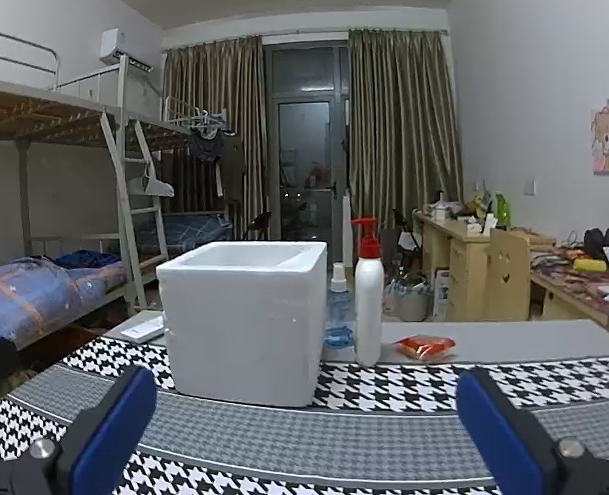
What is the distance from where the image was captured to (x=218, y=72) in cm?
392.3

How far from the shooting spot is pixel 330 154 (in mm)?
4113

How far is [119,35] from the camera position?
2.862m

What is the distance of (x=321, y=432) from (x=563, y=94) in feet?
6.818

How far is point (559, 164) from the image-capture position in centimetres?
167.6

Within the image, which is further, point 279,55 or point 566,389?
point 279,55

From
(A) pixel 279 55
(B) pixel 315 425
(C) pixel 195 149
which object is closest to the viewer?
(B) pixel 315 425

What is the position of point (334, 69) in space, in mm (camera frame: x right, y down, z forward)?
(337, -2052, 3956)

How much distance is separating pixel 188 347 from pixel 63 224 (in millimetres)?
2930

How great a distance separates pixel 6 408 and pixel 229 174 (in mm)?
3590

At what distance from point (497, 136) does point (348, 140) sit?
171.3 centimetres

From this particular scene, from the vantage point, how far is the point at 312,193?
4.209m

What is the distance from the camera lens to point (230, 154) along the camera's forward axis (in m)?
3.726

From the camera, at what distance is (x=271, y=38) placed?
3.872m

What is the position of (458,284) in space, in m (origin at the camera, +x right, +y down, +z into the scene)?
(0.895, 0.207, 2.041)

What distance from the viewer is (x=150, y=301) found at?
7.859 feet

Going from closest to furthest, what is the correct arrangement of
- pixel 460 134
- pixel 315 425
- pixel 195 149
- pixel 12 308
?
1. pixel 315 425
2. pixel 12 308
3. pixel 195 149
4. pixel 460 134

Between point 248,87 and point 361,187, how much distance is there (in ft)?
5.551

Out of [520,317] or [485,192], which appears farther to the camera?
[485,192]

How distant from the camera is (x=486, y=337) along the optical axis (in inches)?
22.15

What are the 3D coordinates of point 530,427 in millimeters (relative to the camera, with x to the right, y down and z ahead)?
(58, 45, 74)

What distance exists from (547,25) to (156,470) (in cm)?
246.8

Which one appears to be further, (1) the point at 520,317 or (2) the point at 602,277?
(1) the point at 520,317
